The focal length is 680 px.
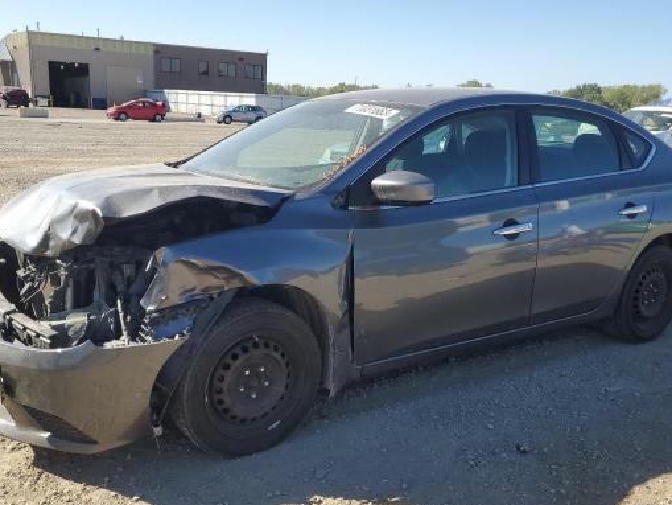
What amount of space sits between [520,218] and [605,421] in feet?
4.12

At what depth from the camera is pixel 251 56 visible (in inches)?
2978

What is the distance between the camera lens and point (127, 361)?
285 centimetres

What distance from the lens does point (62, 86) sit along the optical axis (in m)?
68.8

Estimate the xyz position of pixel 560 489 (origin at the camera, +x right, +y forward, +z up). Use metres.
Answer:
(1.06, 3.14, -1.11)

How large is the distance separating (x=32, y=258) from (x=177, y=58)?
72.7 meters

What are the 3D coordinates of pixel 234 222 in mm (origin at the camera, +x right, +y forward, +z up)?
(-481, 3227, 140)

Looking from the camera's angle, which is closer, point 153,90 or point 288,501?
point 288,501

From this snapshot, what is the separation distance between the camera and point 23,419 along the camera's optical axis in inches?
117

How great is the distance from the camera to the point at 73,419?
286 centimetres

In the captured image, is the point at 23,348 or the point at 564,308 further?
the point at 564,308

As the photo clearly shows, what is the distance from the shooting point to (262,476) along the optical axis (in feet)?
10.3

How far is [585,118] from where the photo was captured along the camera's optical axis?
4.67 meters

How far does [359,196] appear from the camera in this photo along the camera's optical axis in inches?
138

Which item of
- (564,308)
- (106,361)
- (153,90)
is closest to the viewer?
(106,361)

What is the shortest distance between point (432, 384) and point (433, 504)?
1224mm

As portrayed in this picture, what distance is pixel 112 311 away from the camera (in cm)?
299

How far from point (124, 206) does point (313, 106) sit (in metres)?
1.82

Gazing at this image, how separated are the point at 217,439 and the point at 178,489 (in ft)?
0.91

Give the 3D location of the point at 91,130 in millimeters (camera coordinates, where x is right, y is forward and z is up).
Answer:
(-11107, 31190, 5547)

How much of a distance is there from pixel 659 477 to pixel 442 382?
133 centimetres

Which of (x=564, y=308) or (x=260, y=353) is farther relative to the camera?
(x=564, y=308)

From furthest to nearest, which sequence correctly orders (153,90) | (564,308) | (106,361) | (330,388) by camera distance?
(153,90)
(564,308)
(330,388)
(106,361)
